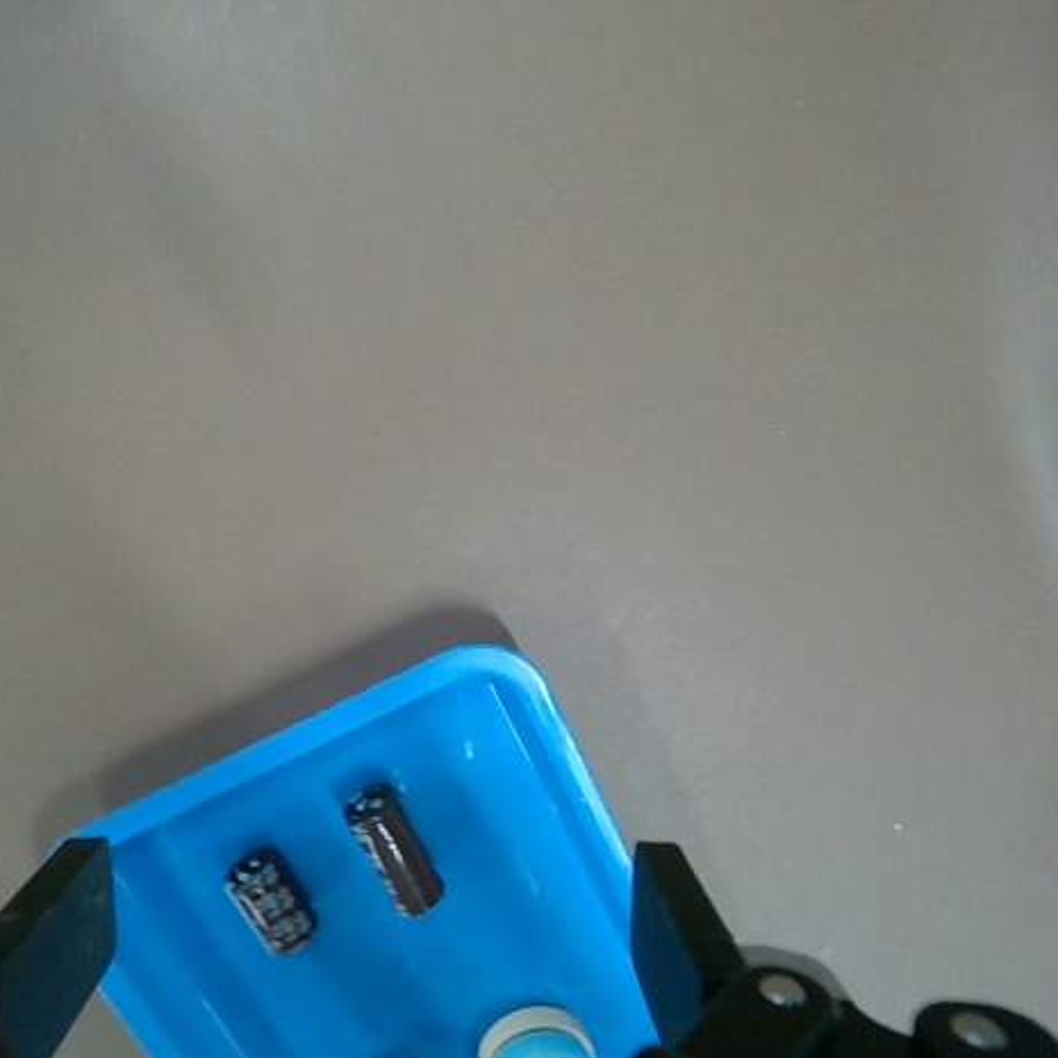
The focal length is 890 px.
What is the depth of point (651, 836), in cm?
47.6
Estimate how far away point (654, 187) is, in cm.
39.2
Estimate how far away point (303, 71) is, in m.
0.367
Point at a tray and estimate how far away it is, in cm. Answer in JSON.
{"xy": [572, 765], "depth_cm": 42.5}
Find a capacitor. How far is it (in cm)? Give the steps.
Position in the image: (394, 847)
Edges: (364, 793), (425, 910)
Size in the image = sqrt((425 - 364)^2 + (910 - 793)^2) = 132 px
Actual size: about 6.5 cm
Distance from the camera = focal length * actual size / size in the image = 890 * 6.5 / 132 = 43.8 cm
